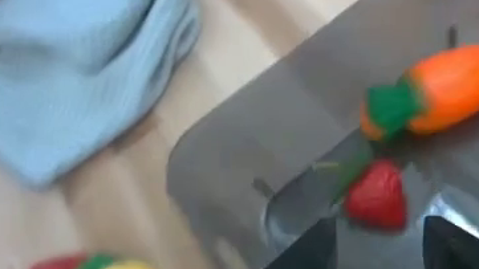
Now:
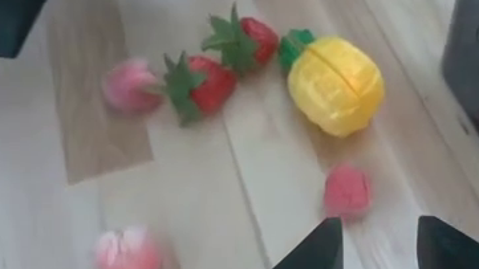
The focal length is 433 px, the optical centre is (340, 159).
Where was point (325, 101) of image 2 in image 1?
out of view
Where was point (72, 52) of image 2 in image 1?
out of view
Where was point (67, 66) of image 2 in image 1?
out of view
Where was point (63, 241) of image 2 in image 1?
out of view
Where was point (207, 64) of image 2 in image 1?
out of view
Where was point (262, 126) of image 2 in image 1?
out of view
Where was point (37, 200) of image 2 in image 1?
out of view
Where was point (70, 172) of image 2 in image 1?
out of view
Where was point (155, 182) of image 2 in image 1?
out of view
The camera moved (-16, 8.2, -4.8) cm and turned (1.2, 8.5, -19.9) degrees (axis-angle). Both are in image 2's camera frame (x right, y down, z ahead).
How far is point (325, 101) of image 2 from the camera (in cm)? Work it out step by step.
Match in image 1: out of view, so can't triangulate
Depth by eye ≈ 22.7 cm
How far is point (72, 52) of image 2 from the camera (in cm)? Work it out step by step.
Match in image 1: out of view, so can't triangulate
Depth by eye ≈ 27.3 cm
